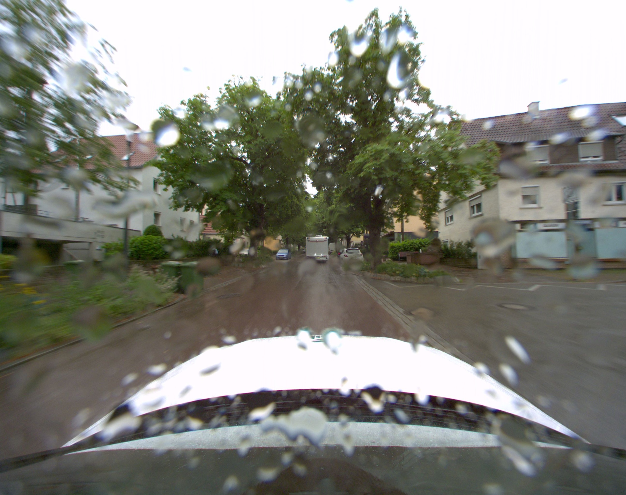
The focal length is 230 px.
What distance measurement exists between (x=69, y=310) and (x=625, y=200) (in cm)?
2385

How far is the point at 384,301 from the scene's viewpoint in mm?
6596

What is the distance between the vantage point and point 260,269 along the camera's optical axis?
57.4ft

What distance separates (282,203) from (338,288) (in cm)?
952

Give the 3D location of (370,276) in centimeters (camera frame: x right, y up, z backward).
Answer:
(267, -150, -1176)

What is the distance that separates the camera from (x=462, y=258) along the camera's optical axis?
14.9m

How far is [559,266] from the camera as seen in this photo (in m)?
12.8

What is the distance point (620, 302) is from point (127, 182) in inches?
508

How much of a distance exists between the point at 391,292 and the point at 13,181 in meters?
9.15

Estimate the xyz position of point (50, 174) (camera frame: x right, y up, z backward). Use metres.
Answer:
(-5.36, 1.41, -4.69)

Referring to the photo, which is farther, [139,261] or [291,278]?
[139,261]

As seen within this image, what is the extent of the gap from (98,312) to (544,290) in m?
12.0

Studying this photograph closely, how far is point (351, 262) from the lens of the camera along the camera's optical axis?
19088 millimetres

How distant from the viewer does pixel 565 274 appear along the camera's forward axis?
10.5 m

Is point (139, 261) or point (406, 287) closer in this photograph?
point (406, 287)

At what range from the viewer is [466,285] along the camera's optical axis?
8.90 metres

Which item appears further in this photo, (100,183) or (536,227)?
(536,227)

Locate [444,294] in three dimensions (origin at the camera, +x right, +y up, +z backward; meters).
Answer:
(3.98, -1.49, -7.35)

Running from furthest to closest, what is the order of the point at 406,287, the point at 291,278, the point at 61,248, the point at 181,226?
the point at 181,226
the point at 61,248
the point at 291,278
the point at 406,287

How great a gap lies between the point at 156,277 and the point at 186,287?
0.97 m

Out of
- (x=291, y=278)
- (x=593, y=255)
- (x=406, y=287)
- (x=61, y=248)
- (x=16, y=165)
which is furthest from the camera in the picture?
(x=61, y=248)

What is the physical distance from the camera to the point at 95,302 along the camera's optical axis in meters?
4.81

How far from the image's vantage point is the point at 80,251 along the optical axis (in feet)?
50.2
